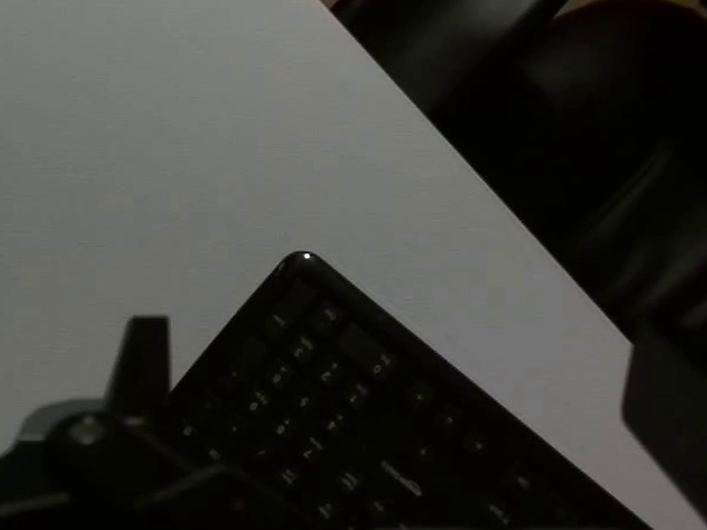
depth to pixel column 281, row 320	0.464 meters.
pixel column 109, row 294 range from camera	0.485 meters.
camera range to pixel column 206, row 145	0.483 meters.
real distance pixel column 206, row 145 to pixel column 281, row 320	0.110 meters.
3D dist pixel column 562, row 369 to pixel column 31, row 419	0.304 meters.
